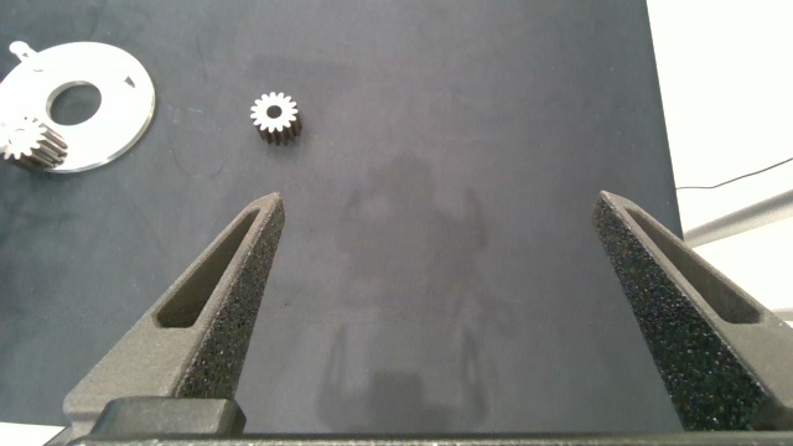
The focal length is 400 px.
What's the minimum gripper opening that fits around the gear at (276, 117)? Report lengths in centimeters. roughly 3.9 centimeters
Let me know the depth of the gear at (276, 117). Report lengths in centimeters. roughly 37.7 centimeters
